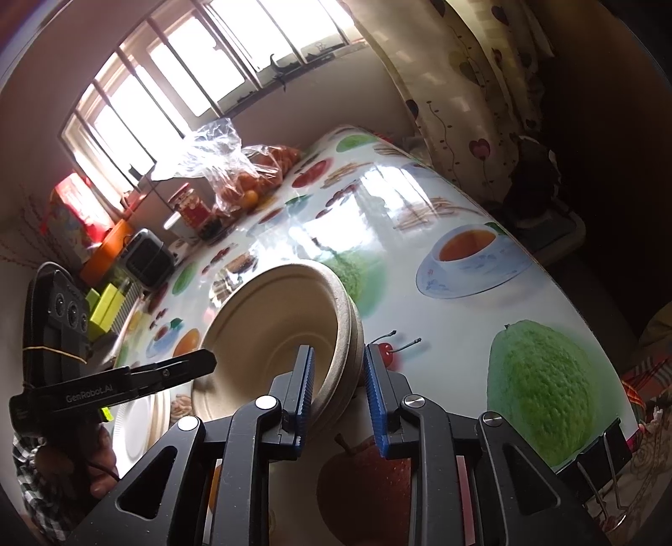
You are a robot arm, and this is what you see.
The camera is separated from the spot at pixel (405, 250) by 21.6 cm.
Between the spot at pixel (353, 421) and the spot at pixel (348, 348), the one that comes first in depth is the spot at pixel (348, 348).
Along the camera's viewing axis, the spot at pixel (301, 440) is 6.9 cm out.
Out of the spot at pixel (421, 428) and the spot at pixel (144, 269), the one further from the camera is the spot at pixel (144, 269).
Along the camera's viewing axis, the spot at pixel (482, 276) is 16.1 cm out.
Taking depth into account, the spot at pixel (348, 348) and the spot at pixel (301, 440) are 5.2 cm apart.
From the spot at pixel (482, 276) to the spot at pixel (144, 269) it is 66.2 cm.
